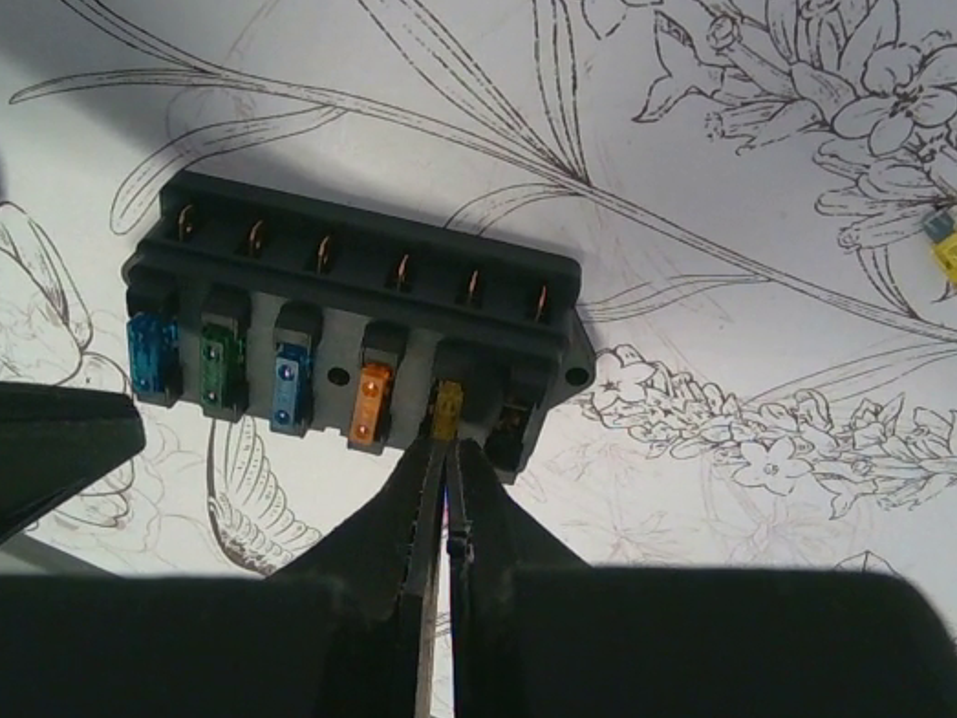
With respect to the fingers, the fuse box at (x=295, y=312) is located on the left.
To be in line with the thin yellow fuse at (x=451, y=394), the fingertips should slide 0.5 cm to the right.
